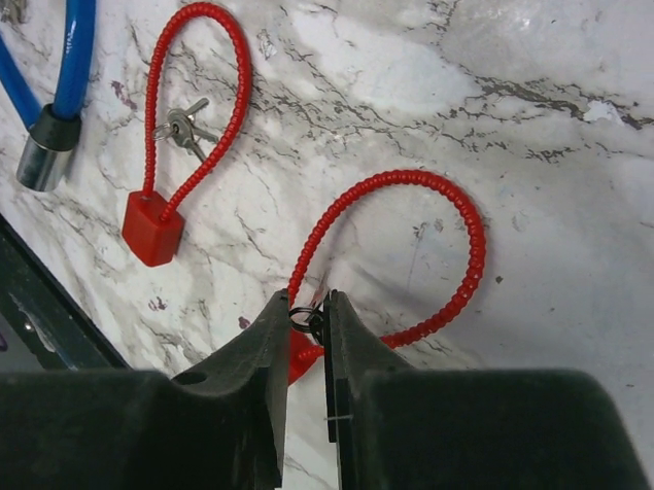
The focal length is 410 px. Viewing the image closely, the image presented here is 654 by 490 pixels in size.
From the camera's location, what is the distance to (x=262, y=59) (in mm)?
169

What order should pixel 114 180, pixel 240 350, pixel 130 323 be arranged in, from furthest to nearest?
pixel 130 323 → pixel 114 180 → pixel 240 350

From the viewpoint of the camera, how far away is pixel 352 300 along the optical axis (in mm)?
179

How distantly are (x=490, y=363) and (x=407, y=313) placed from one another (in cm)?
3.6

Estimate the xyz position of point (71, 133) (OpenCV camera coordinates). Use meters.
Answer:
(-0.163, -0.071, 0.257)

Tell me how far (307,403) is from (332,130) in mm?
143

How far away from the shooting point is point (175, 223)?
0.223m

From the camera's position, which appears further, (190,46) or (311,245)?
(190,46)

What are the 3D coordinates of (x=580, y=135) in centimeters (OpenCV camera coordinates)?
(7.3, -3.2, 11.5)

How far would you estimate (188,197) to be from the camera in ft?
0.727

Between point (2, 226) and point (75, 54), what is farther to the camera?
point (2, 226)

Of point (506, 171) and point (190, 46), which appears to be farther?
point (190, 46)

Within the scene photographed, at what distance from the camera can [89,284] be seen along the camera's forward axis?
1.072ft

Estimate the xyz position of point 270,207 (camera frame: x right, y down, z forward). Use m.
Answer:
(-0.027, -0.018, 0.191)

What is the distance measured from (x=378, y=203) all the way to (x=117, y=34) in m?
0.175

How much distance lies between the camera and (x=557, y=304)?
131mm

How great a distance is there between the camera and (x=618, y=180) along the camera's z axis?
11.3 cm

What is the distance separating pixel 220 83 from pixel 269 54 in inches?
1.25

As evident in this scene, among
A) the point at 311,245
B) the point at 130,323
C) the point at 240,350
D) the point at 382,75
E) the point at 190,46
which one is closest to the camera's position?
the point at 240,350

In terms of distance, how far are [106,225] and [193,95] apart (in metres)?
0.137

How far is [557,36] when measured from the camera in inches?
4.39

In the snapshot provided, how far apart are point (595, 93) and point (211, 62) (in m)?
0.154

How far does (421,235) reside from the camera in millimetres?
152
